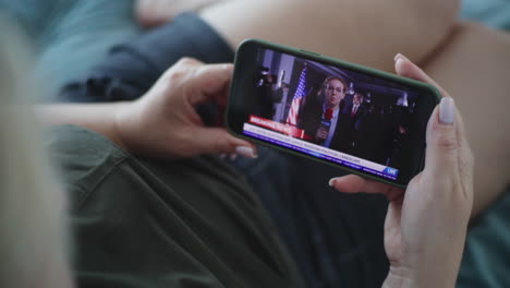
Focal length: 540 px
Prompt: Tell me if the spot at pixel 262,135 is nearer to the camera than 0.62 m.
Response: yes

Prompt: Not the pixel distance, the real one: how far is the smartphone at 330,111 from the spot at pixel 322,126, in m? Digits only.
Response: 0.013

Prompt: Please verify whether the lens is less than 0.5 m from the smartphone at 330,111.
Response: yes

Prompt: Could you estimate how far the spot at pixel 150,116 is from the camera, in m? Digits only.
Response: 0.444

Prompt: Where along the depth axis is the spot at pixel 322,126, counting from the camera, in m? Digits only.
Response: 0.396

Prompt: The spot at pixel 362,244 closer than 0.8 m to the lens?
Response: yes

